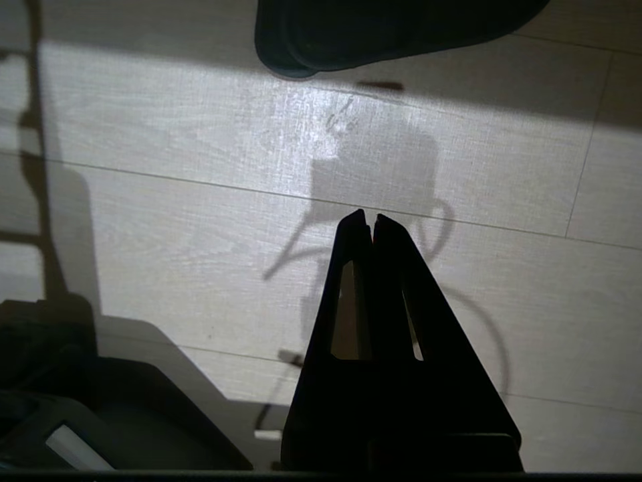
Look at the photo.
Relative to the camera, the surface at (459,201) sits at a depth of 46.9 centimetres.
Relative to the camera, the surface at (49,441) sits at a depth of 30.6 centimetres.
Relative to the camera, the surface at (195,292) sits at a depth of 51.0 centimetres.
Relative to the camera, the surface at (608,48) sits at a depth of 43.1 centimetres.
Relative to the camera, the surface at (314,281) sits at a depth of 49.7 centimetres.
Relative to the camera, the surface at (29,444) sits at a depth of 29.4 centimetres.
